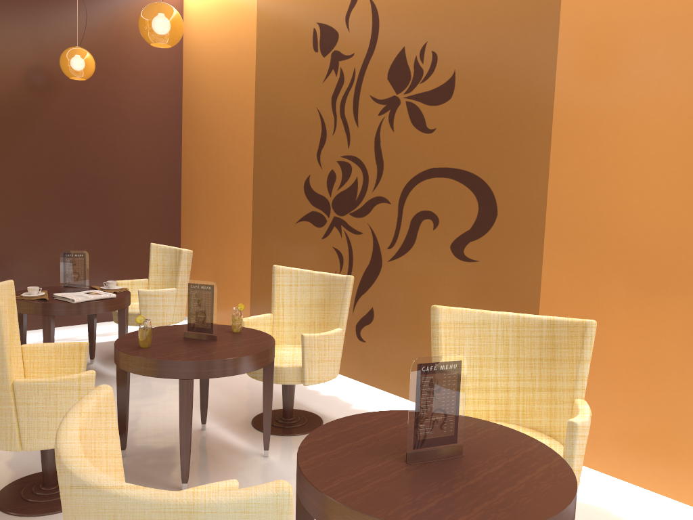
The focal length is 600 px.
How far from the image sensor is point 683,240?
286cm

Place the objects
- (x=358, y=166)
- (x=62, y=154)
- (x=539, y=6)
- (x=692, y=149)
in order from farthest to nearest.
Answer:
(x=62, y=154) → (x=358, y=166) → (x=539, y=6) → (x=692, y=149)

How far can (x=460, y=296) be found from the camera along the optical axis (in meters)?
3.88

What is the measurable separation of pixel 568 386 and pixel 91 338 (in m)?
4.05

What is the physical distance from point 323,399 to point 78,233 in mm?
3324

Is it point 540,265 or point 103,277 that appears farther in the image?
point 103,277

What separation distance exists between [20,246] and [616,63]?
5.34 m

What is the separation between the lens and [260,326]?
416 cm

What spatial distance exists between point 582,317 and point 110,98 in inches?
203

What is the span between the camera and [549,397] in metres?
2.76

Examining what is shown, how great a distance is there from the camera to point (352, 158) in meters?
4.62

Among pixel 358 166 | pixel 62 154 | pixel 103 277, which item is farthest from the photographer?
pixel 103 277

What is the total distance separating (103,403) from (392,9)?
364cm

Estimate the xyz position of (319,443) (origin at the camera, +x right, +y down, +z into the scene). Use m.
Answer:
(-0.09, 0.61, 2.01)

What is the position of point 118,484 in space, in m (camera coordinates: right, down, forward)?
(-0.40, 0.39, 1.04)

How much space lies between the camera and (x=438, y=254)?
4.00 metres

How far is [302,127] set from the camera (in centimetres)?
508

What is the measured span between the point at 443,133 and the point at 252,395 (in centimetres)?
237

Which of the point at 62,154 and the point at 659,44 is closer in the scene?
the point at 659,44

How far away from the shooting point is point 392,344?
4.37 meters

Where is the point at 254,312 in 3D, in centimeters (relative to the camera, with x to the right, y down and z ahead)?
(-89, 50, 577)

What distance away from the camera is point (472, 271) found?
3.80m

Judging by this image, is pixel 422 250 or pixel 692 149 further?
pixel 422 250
